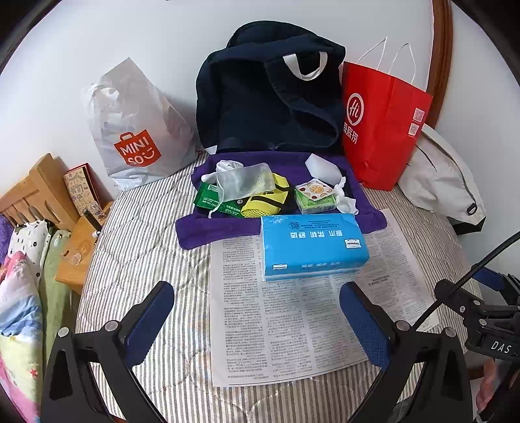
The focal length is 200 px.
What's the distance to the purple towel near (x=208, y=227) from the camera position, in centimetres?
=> About 32.2 centimetres from the camera.
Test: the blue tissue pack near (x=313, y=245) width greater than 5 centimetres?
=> yep
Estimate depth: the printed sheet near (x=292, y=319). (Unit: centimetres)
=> It's 25.5 centimetres away.
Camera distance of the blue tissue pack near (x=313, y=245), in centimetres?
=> The camera is 26.3 centimetres from the blue tissue pack near (x=313, y=245).
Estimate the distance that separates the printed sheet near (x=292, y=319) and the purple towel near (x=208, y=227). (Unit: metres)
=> Straight line: 0.194 metres.
